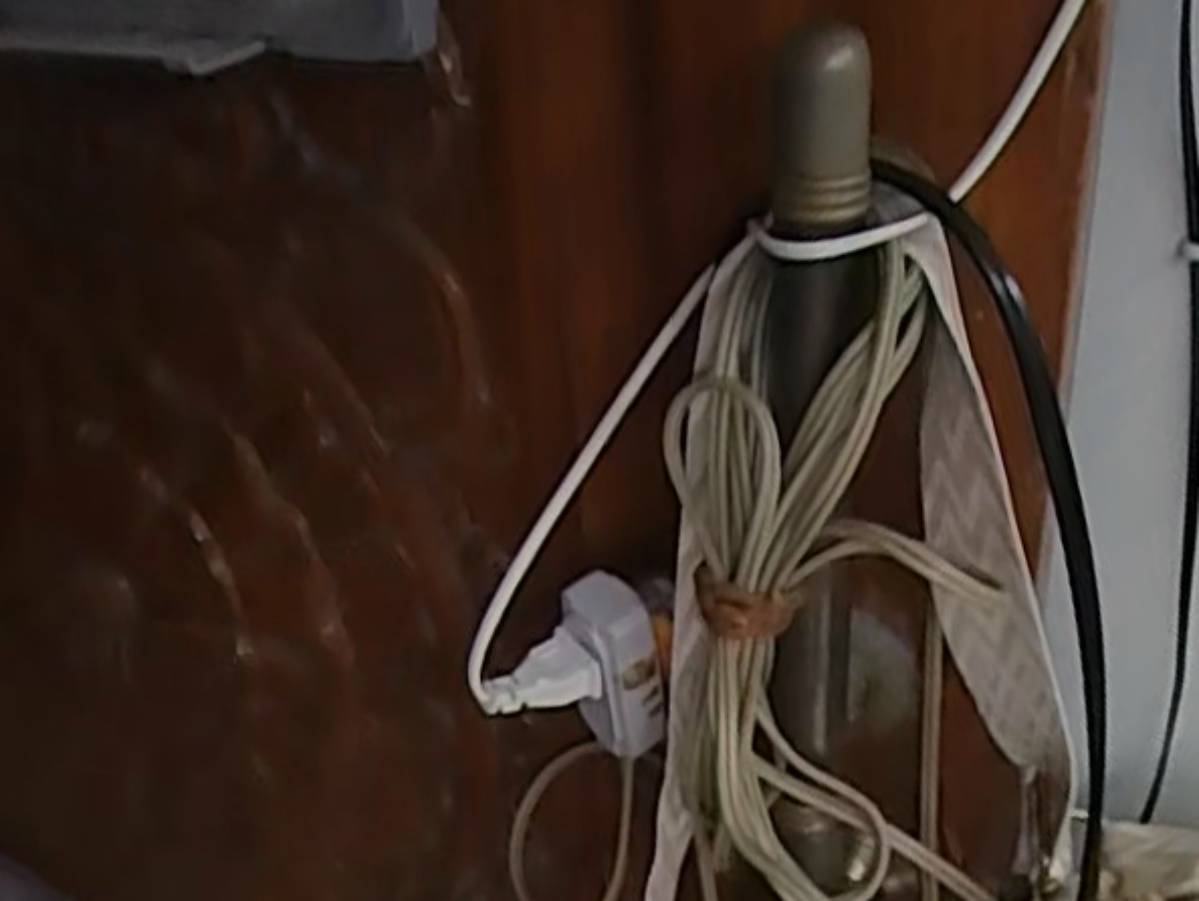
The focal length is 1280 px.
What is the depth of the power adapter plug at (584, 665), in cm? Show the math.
Edges: (601, 569), (601, 748)
Actual span ≈ 6.0 cm
Apparent span = 748 − 569 = 179 px
Depth = focal length × actual span ÷ apparent span = 1280 × 6.0 ÷ 179 = 42.9 cm
